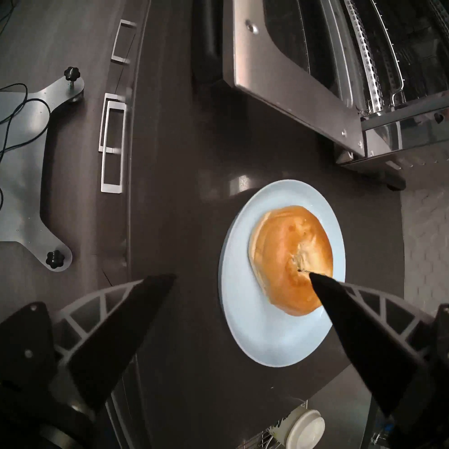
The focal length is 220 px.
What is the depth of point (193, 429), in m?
0.157
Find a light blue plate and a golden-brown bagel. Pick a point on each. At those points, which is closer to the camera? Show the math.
Light blue plate: at (276, 339), depth ≈ 21.4 cm
Golden-brown bagel: at (290, 247), depth ≈ 18.2 cm
Compare the depths: 18.2 < 21.4
Answer: golden-brown bagel
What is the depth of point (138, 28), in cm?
16.3
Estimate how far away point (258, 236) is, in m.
0.192
